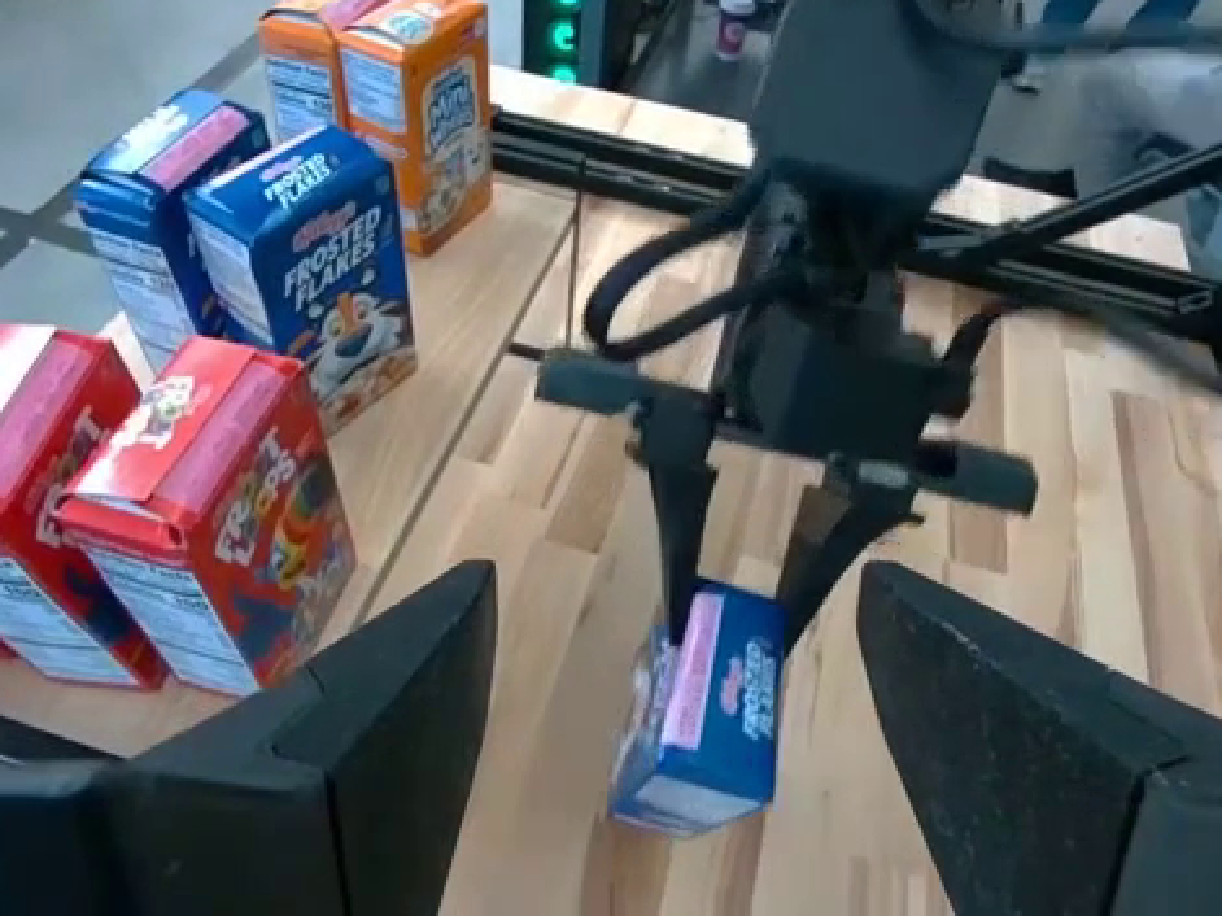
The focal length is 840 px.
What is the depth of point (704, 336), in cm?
68.7
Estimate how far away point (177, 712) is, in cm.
31.4
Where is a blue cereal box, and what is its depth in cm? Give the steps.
Location: (201, 136)
Edges: (134, 330), (188, 92)
Size in pixels = sqrt((188 - 134)^2 + (330 - 92)^2) = 244 px
Physical size ≈ 10.5 cm
Depth = focal length * physical size / size in pixels = 840 * 10.5 / 244 = 36.1 cm
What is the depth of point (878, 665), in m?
0.10
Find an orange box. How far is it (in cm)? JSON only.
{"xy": [413, 48], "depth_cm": 40.2}
